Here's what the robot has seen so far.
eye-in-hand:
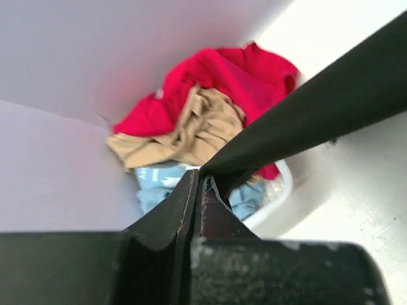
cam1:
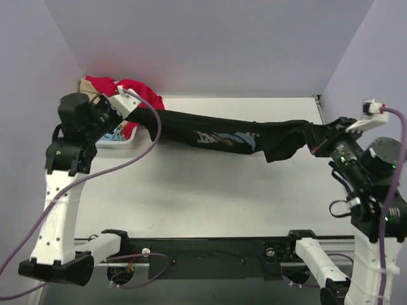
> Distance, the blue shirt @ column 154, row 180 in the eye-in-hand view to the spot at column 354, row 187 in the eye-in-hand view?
35.2 centimeters.
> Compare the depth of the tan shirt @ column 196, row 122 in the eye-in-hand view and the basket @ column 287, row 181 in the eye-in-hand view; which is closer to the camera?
The basket.
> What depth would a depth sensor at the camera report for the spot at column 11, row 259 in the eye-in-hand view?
3.3 centimeters.
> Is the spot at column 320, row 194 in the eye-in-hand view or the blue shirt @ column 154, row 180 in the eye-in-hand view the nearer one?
The spot at column 320, row 194 in the eye-in-hand view.
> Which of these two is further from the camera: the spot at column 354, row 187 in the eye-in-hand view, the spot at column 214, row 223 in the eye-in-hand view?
The spot at column 354, row 187 in the eye-in-hand view.
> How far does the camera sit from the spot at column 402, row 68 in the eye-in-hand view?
10.7 centimeters.
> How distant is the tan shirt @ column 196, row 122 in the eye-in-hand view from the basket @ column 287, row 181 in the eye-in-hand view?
26.8 centimeters.
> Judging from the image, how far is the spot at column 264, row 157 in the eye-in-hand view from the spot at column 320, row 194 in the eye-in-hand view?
40.0 centimeters.
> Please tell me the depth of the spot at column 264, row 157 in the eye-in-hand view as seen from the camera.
13.2 centimeters.
